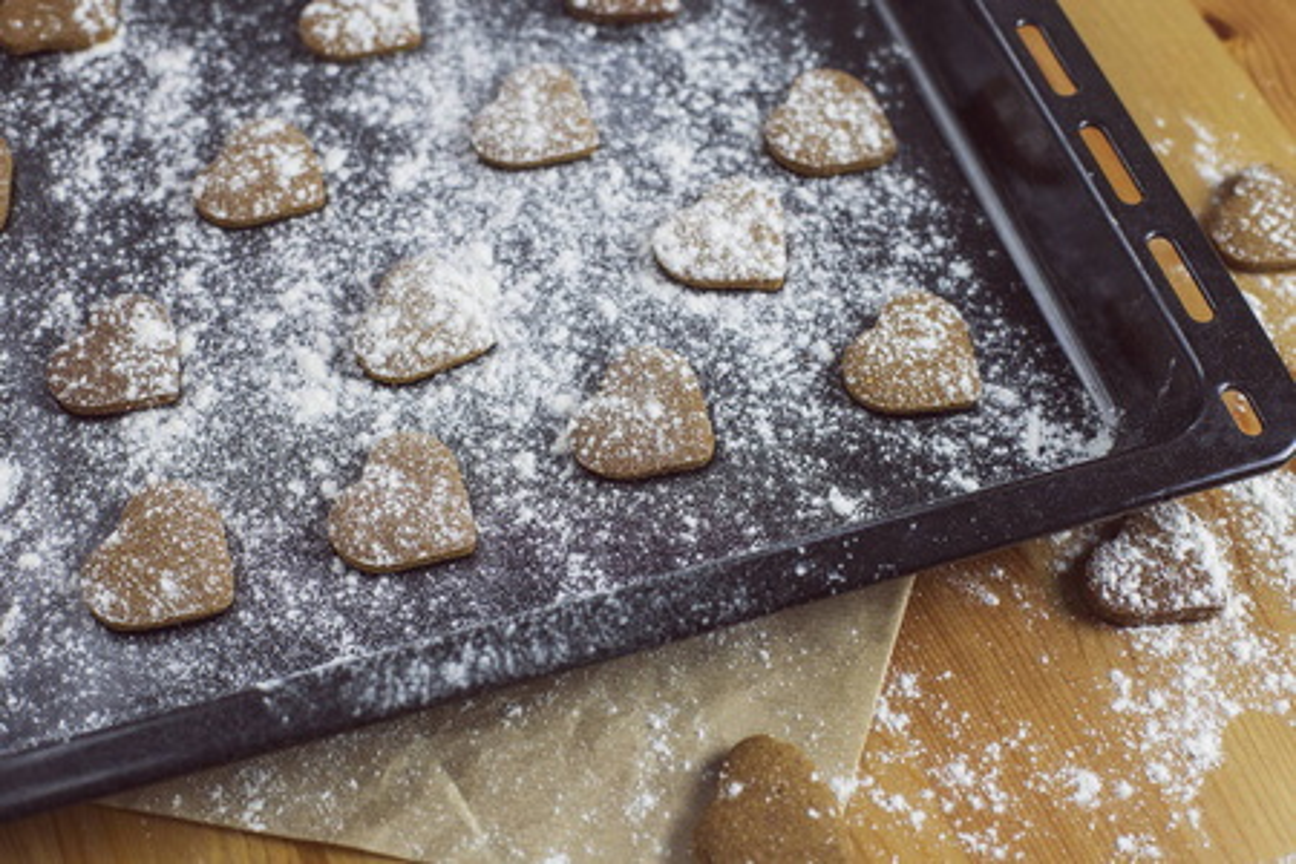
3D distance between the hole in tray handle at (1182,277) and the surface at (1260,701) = 16 centimeters.
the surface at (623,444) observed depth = 63 centimeters.
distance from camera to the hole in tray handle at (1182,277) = 71 centimeters.
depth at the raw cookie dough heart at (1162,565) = 64 centimeters.
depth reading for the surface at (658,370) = 65 centimeters.
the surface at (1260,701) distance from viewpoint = 63 centimeters.
